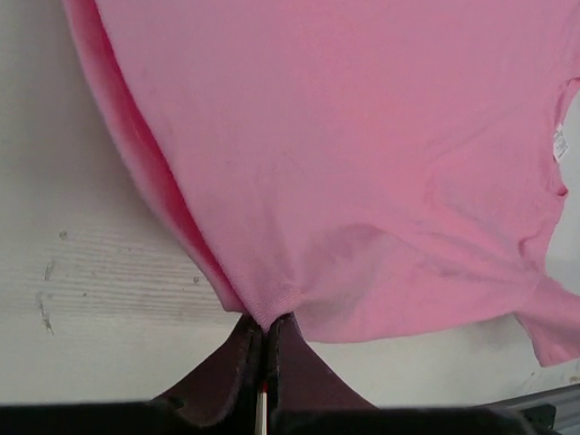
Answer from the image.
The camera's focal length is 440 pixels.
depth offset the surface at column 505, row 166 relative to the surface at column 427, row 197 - 0.072 metres.
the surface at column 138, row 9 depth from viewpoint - 0.261 metres.
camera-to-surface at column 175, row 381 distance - 0.315 metres.
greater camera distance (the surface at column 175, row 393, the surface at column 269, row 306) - The surface at column 269, row 306.
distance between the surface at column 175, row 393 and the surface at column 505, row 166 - 0.513 metres.
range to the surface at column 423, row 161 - 0.425 metres.
